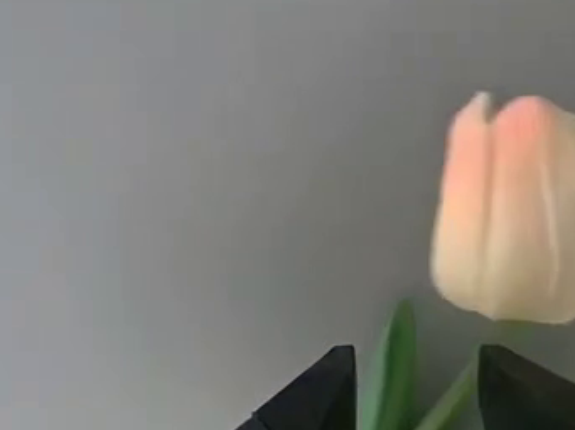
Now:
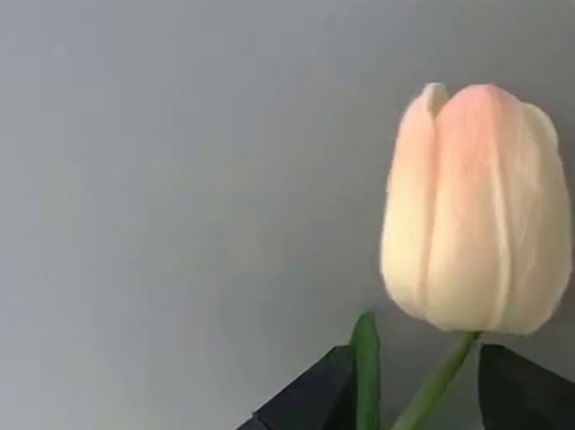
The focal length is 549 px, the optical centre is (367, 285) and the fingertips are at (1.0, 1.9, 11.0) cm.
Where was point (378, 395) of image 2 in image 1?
[412, 383]
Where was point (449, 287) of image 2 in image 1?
[501, 281]
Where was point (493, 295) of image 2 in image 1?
[541, 289]
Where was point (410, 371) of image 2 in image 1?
[453, 358]
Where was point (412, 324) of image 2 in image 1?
[461, 315]
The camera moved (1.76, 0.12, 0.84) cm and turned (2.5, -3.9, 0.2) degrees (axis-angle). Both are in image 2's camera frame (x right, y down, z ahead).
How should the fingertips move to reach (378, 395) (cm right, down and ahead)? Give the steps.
Same point in image 1: (412, 383)
Lens distortion: small
Corrected for the turn = (412, 383) rotated by (-2.5, 3.9, -0.2) degrees = (451, 409)
Shift in x = 451 - 378 = 73 px
Pixels from centre = 451 - 367 = 84 px
Depth = (focal length * move right - pixels from centre * move ahead) / shift = (549 * 1.76 - 84 * 0.84) / 73 = (966.24 - 70.56) / 73 = 895.68 / 73 = 12.3 cm
Right of the camera = (x - centre x) * depth / focal length = (378 - 367) * 12.3 / 549 = 0.2 cm
Down from the camera = (y - centre y) * depth / focal length = (395 - 285) * 12.3 / 549 = 2.5 cm
Offset = (right, down, depth) - fingertips = (0.2, 2.5, 12.3) - (1.0, 1.9, 11.0) = (-0.8, 0.6, 1.3) cm
Between the fingers? maybe
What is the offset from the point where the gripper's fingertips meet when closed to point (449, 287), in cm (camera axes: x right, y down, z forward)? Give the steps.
Same point in image 1: (501, 281)
Lens distortion: small
Corrected for the turn = (501, 281) rotated by (-2.5, 3.9, -0.2) degrees = (541, 305)
Shift in x = 541 - 449 = 92 px
Pixels from centre = 541 - 367 = 174 px
Depth = (focal length * move right - pixels from centre * move ahead) / shift = (549 * 1.76 - 174 * 0.84) / 92 = (966.24 - 146.16) / 92 = 820.08 / 92 = 8.9 cm
Right of the camera = (x - centre x) * depth / focal length = (449 - 367) * 8.9 / 549 = 1.3 cm
Down from the camera = (y - centre y) * depth / focal length = (287 - 285) * 8.9 / 549 = 0.0 cm
Offset = (right, down, depth) - fingertips = (1.3, 0.0, 8.9) - (1.0, 1.9, 11.0) = (0.3, -1.9, -2.1) cm
Between the fingers? no
